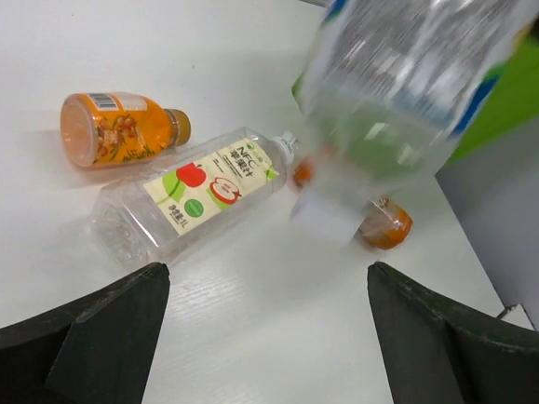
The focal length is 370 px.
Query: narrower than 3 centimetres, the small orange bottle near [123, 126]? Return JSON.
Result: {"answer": false}
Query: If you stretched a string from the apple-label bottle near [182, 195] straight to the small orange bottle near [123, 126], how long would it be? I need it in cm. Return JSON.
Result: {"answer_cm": 8.7}
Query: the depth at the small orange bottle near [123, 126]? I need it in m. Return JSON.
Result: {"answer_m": 0.319}
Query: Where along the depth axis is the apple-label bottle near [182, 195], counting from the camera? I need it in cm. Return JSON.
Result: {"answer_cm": 30.3}
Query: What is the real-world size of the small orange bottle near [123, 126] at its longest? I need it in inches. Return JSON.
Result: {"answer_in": 4.8}
